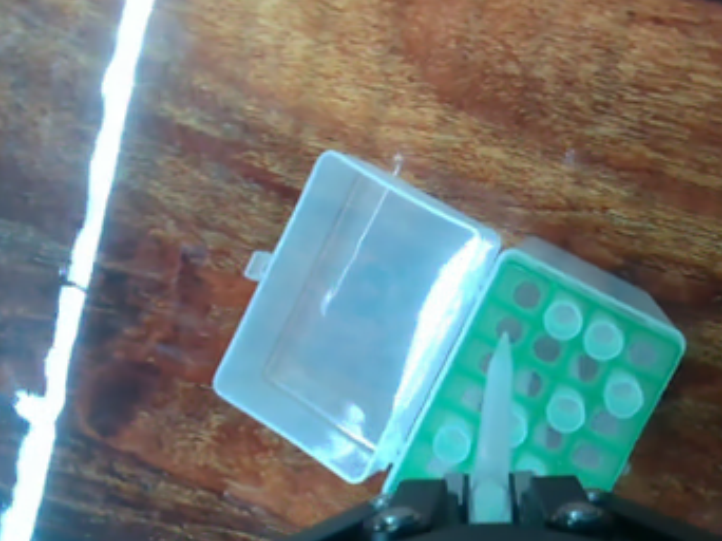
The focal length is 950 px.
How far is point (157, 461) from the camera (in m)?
0.553
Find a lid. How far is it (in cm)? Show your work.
Position in the image: (374, 275)
Opposite edges: (283, 436), (412, 189)
Apparent span = √((412 - 283)² + (436 - 189)²) = 279 px
True span ≈ 12.7 cm
Depth = focal length · true span / apparent span = 950 · 12.7 / 279 = 43.2 cm
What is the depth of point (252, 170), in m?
0.535
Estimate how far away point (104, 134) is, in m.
0.538
